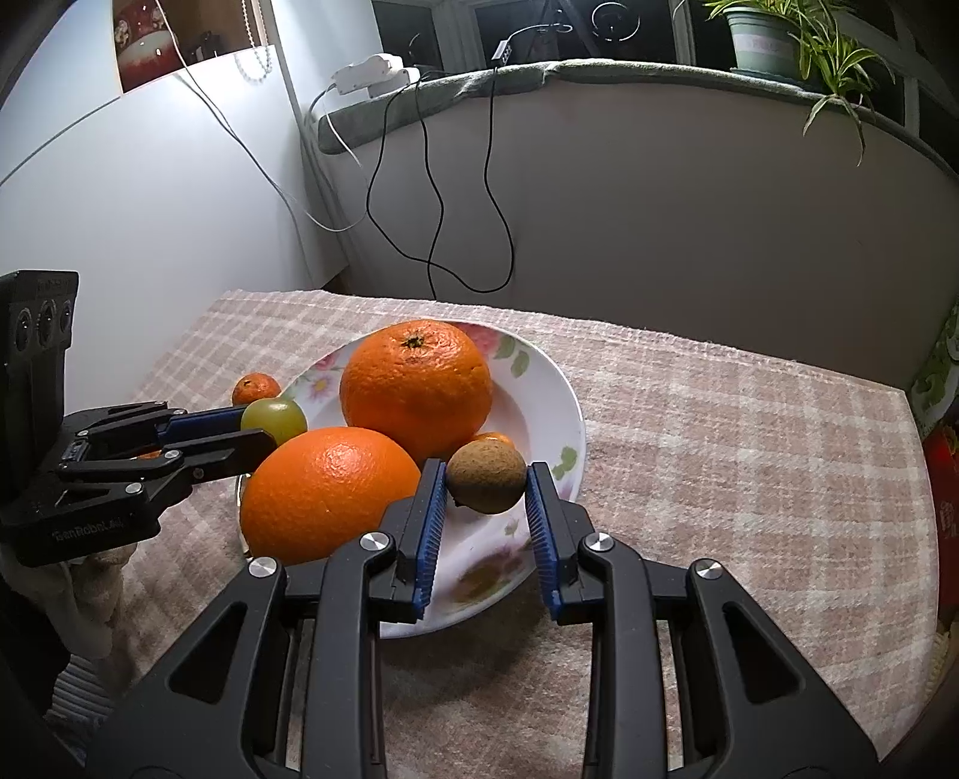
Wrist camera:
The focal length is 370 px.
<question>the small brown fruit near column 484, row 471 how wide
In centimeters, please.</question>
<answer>2.5 cm.</answer>
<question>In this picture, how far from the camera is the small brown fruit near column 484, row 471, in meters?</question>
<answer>0.110 m.</answer>
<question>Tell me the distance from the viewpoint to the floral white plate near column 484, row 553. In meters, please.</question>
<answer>0.132 m.</answer>
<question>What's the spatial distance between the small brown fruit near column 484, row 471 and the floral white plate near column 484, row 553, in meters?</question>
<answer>0.045 m.</answer>
